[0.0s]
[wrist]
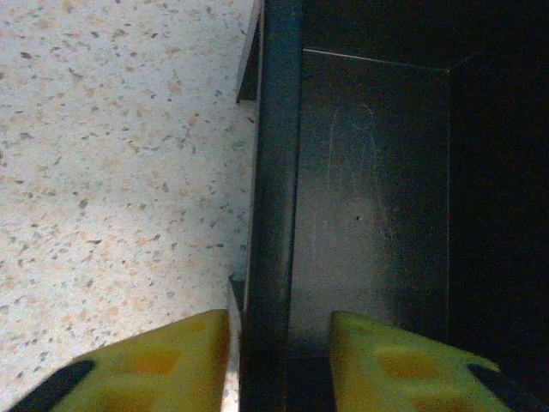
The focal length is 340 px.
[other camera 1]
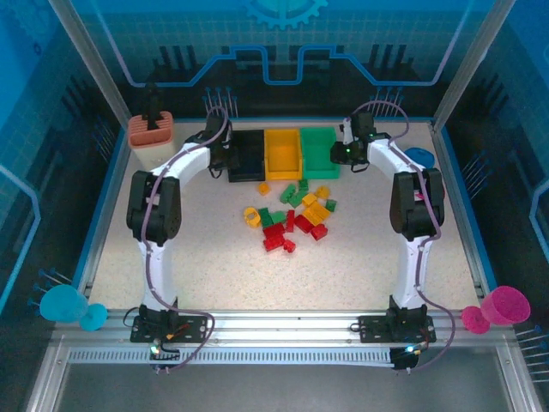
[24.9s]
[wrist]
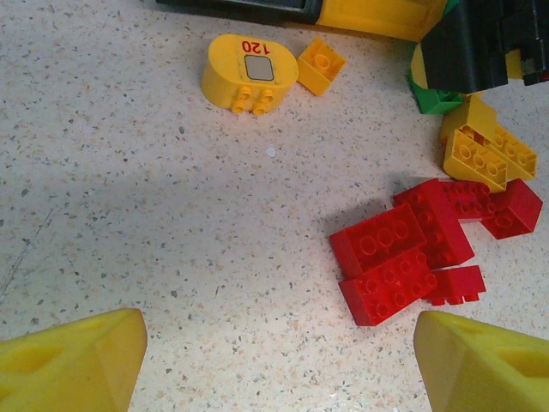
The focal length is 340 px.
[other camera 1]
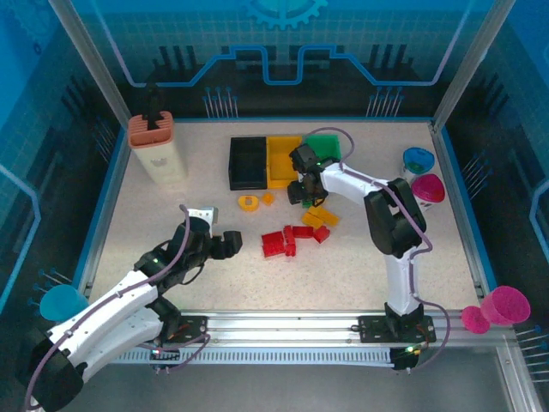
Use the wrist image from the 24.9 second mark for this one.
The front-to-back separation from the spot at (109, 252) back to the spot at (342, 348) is 0.032 meters.
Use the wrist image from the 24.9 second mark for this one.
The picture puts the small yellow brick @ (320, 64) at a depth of 0.266 meters.
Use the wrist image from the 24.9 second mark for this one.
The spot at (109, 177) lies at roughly 0.196 meters from the camera.
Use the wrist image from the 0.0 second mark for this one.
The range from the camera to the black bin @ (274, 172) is 0.075 meters.
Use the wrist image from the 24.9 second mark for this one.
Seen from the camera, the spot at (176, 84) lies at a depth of 0.231 meters.
